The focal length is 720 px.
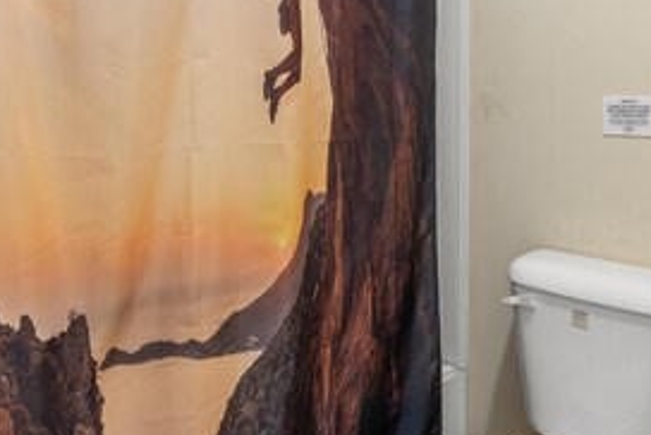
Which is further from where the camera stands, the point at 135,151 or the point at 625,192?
the point at 625,192

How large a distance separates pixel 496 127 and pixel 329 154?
0.50m

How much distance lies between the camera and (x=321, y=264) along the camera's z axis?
1.56 meters

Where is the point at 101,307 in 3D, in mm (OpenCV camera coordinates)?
(-352, 137, 1288)

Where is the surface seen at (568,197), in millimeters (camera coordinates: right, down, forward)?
(583, -47, 1661)

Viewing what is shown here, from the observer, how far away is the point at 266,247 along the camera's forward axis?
1.46 meters

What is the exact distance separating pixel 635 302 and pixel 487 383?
0.63m

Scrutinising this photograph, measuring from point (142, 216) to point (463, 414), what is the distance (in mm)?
1102

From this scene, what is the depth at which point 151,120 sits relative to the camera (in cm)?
129

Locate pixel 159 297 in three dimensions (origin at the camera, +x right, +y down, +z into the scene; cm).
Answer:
(-28, 13, 134)

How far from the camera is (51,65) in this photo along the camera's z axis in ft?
3.88

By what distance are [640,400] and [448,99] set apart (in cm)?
86

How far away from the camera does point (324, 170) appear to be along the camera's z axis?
5.07 ft

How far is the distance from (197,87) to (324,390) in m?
0.70

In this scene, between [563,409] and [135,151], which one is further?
[563,409]

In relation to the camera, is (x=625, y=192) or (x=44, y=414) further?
(x=625, y=192)

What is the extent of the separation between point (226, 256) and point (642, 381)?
33.4 inches

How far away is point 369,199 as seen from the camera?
1.65 m

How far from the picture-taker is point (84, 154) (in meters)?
1.23

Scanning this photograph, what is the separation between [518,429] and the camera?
1.87 m

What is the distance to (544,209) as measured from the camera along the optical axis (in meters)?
1.71
